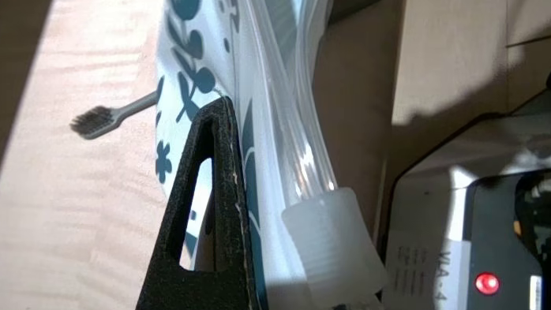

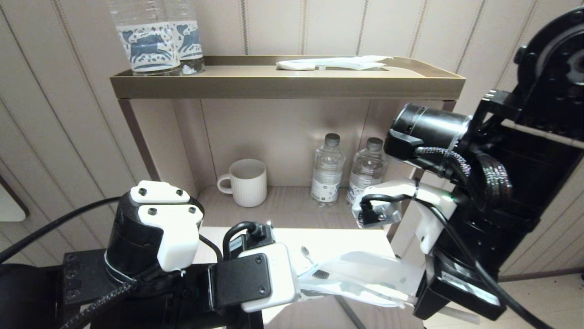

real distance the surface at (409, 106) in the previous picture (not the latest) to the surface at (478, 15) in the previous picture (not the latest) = 9 inches.
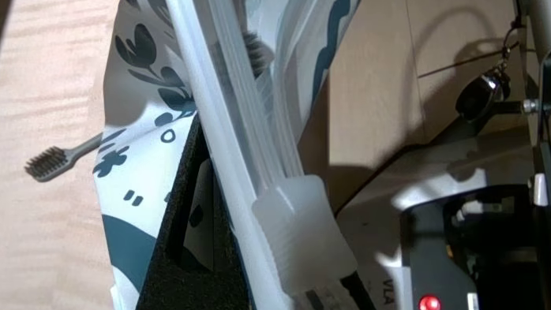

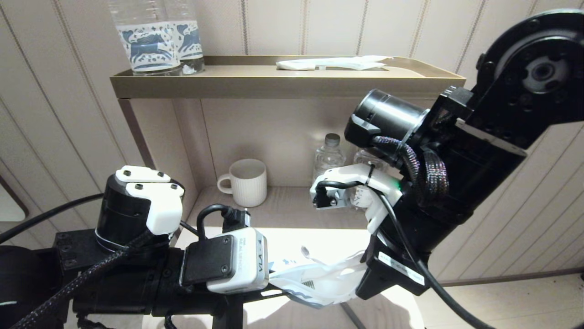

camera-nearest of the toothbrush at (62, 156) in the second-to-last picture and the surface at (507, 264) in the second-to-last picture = The toothbrush at (62, 156) in the second-to-last picture.
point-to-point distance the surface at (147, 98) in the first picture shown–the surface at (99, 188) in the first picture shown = 2 inches.
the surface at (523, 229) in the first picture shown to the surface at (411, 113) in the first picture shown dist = 14 inches.
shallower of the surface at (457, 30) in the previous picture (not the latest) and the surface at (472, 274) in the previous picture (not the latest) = The surface at (472, 274) in the previous picture (not the latest).
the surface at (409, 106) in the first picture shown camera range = 41 inches.
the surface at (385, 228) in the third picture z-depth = 30 inches.
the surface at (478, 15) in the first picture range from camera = 42 inches.
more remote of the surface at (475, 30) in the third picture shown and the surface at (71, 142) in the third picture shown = The surface at (475, 30) in the third picture shown.
